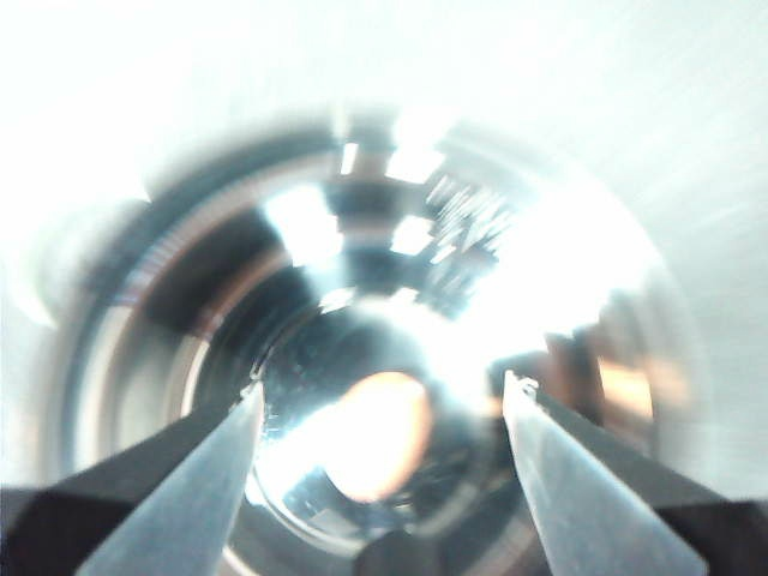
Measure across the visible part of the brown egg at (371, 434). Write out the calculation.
Physical size: about 4.7 cm
Edges: (333, 427), (426, 446)
Apparent size = sqrt((426 - 333)^2 + (446 - 427)^2) = 95 px
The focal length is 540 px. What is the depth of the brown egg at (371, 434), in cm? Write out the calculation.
Depth = focal length * physical size / apparent size = 540 * 4.7 / 95 = 26.7 cm
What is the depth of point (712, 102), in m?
0.35
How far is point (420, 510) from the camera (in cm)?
25.9
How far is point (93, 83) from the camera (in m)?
0.36
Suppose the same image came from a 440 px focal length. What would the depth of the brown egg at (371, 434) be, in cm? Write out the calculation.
Depth = focal length * physical size / apparent size = 440 * 4.7 / 95 = 21.8 cm
